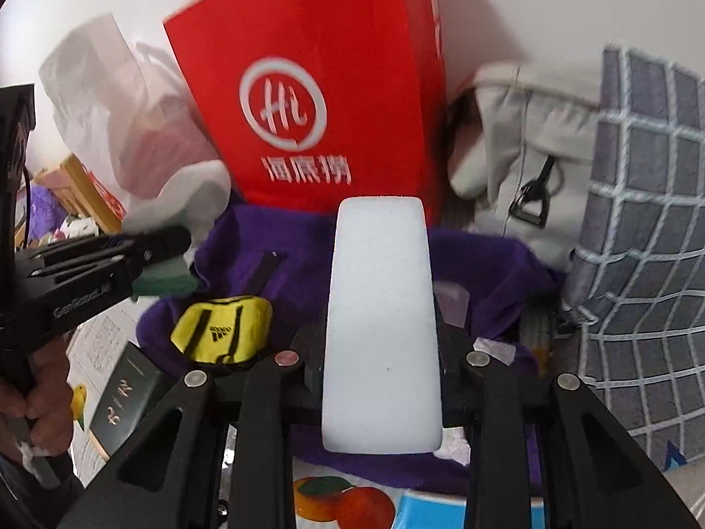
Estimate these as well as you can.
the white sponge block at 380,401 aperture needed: 3.0 cm
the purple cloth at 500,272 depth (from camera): 23.6 cm
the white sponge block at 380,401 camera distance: 6.7 cm
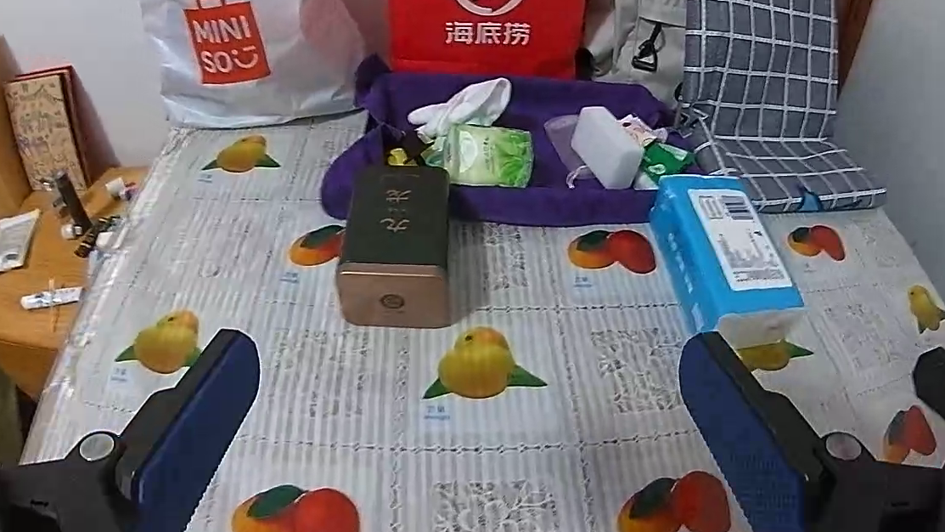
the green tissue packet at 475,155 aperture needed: 5.2 cm
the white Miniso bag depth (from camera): 47.6 cm
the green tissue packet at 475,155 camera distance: 46.0 cm
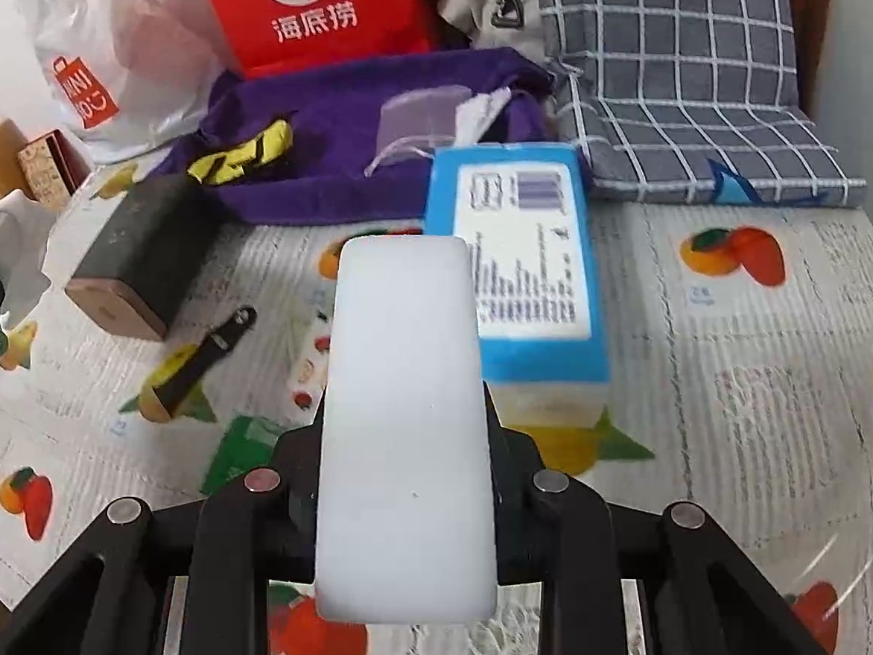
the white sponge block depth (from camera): 6.7 cm
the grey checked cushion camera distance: 29.9 cm
